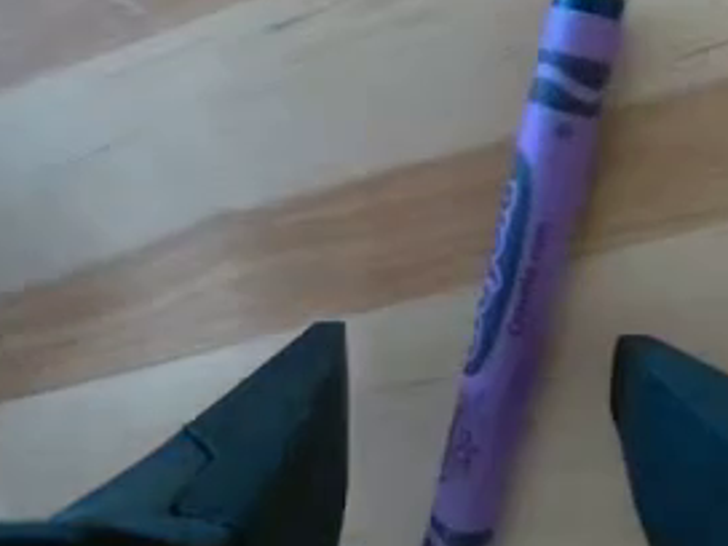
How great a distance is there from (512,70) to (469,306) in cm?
2.7

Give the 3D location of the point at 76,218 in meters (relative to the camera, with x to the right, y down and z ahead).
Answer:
(-0.036, -0.007, 0.111)

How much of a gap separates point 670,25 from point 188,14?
54mm

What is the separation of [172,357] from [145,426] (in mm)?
11

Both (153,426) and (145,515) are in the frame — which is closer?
(145,515)

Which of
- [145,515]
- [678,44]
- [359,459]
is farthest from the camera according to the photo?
[359,459]

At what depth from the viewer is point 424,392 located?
10.5 cm

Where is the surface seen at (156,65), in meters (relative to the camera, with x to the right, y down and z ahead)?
(-0.024, -0.025, 0.103)

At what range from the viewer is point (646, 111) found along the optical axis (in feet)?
0.298

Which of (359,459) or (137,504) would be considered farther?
(359,459)

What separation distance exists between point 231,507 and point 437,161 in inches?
1.88

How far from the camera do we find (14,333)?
0.385 ft

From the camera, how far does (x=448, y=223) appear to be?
0.099 m

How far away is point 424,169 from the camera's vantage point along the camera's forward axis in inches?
3.87

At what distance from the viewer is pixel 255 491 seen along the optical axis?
0.067m

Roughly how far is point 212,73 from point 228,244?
0.067ft

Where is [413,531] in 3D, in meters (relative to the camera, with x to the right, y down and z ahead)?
(0.006, 0.032, 0.110)

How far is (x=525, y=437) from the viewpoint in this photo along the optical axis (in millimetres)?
103

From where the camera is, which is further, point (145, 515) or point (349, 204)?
point (349, 204)

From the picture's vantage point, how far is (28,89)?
0.354 ft

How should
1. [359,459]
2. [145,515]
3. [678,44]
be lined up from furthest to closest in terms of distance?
[359,459] > [678,44] > [145,515]

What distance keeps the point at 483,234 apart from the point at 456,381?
1.8cm

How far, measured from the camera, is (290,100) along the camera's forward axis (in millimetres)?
100
